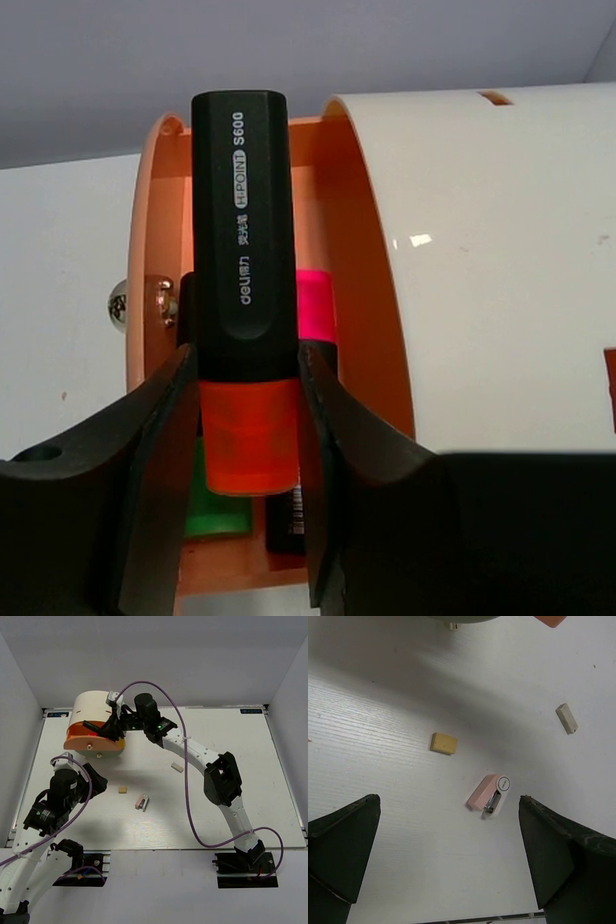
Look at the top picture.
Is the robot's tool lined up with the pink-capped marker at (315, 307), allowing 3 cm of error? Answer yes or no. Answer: no
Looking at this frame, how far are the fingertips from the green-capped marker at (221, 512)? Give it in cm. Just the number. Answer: 6.0
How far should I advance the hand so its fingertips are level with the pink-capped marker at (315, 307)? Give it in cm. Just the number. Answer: 4.5
